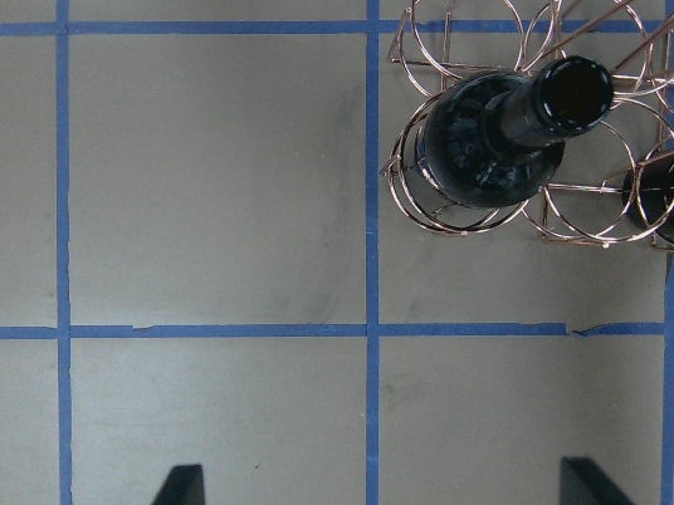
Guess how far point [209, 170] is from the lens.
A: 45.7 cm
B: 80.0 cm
A: 45.7 cm
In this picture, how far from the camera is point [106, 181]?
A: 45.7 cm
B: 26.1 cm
A: 45.7 cm
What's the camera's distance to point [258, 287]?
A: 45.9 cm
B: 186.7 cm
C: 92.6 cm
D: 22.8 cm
A: 45.9 cm
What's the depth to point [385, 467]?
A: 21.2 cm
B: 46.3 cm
B: 46.3 cm
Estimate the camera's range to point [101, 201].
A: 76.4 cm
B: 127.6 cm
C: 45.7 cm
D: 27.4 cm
C: 45.7 cm
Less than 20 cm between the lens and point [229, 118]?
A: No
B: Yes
A: No
